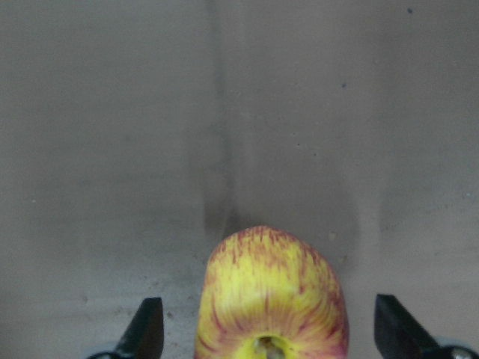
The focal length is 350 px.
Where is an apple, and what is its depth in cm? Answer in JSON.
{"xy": [272, 304], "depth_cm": 12.1}
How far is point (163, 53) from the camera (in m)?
0.174
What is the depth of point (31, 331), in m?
0.192
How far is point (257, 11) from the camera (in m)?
0.171
